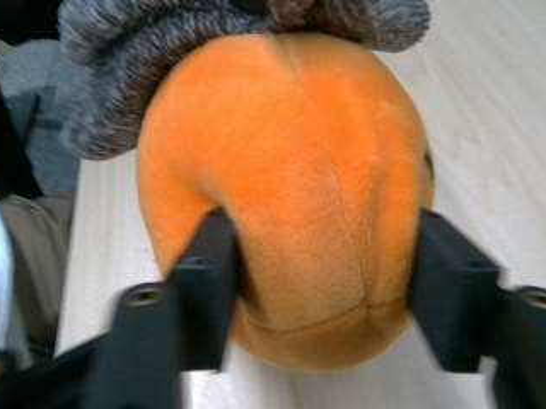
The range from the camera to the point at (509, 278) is 186 millimetres.
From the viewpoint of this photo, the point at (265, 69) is 86 millimetres away.
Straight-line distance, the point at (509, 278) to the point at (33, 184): 519 millimetres.
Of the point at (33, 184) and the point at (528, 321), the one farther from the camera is the point at (33, 184).
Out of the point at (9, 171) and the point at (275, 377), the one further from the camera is the point at (9, 171).
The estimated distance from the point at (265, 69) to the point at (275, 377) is 135 millimetres.
